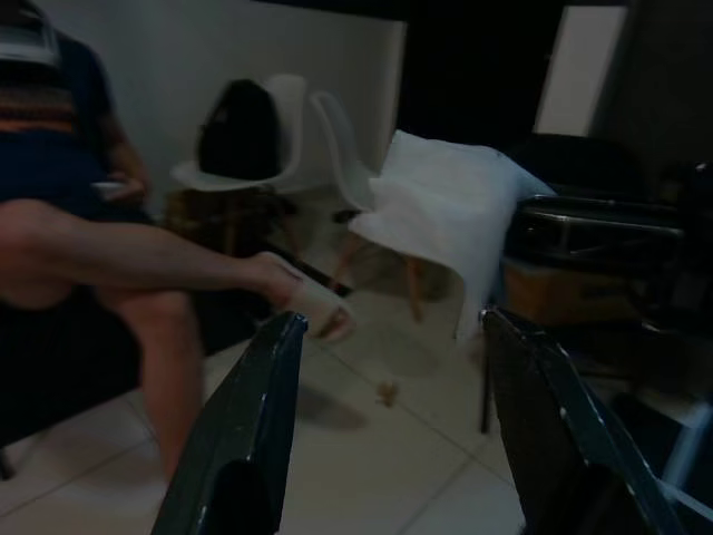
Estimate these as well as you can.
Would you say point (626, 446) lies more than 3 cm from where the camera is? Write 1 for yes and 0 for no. 1
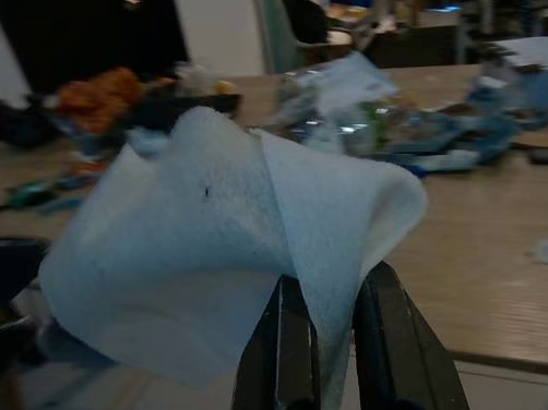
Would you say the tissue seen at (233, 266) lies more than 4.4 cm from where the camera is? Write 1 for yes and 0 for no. 1
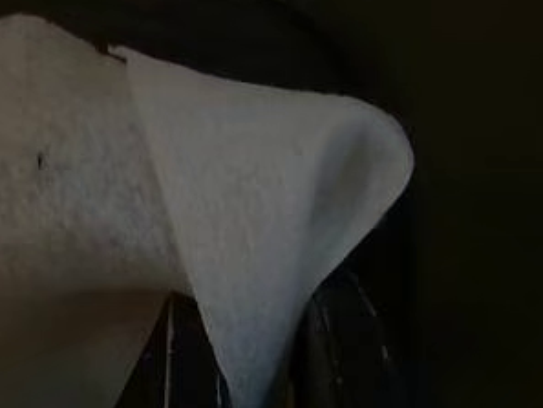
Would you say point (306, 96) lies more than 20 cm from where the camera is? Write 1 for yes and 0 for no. 0
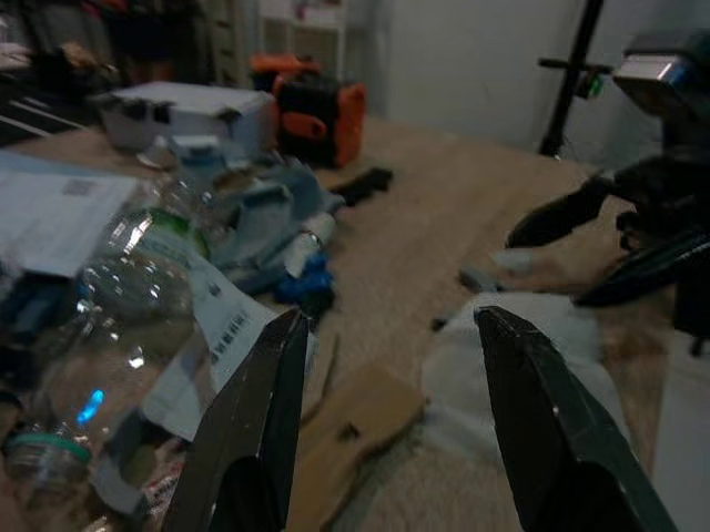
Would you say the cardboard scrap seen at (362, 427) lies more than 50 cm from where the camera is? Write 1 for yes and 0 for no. 0
